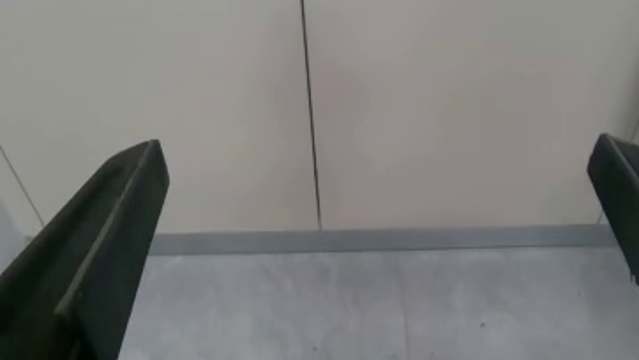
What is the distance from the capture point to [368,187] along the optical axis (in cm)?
80.3

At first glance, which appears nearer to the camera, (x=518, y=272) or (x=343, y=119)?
(x=343, y=119)

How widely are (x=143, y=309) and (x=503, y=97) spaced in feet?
2.098

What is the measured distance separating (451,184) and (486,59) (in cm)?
20.7

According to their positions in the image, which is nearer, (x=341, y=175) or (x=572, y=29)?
(x=572, y=29)

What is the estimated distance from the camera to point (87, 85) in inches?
26.53

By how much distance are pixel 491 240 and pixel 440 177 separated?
24.2 centimetres

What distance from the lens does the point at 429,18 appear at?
2.010ft

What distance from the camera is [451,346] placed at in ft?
2.778

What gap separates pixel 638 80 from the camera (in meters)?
0.668

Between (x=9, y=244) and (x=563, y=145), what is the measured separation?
0.778 m

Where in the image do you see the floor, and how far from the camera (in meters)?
(376, 334), 0.872 meters

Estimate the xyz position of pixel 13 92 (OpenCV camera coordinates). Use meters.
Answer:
(-0.359, -0.103, 0.679)

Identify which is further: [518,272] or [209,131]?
[518,272]

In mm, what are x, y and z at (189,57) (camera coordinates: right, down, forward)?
(-146, -138, 647)

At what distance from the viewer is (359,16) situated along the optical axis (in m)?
0.611

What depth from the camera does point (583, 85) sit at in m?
0.675

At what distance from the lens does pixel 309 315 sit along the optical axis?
907mm
